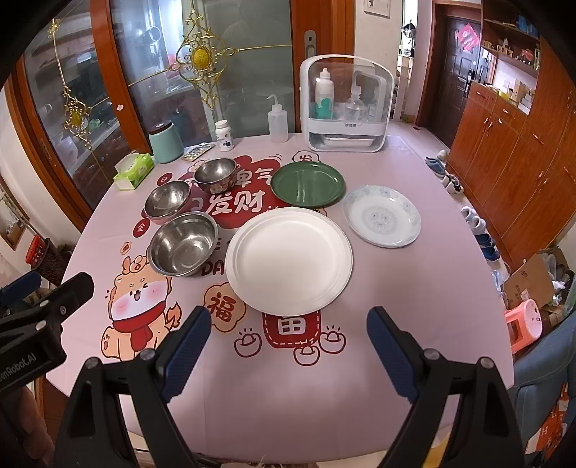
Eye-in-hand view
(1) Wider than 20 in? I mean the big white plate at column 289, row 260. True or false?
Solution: false
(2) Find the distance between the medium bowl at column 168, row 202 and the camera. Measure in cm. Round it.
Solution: 46 cm
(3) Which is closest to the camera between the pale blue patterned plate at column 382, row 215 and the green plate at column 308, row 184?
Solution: the pale blue patterned plate
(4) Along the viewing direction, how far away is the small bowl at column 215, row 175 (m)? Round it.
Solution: 0.52 m
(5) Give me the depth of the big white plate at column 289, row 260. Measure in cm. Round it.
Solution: 41 cm
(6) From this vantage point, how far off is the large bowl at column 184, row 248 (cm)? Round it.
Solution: 43 cm
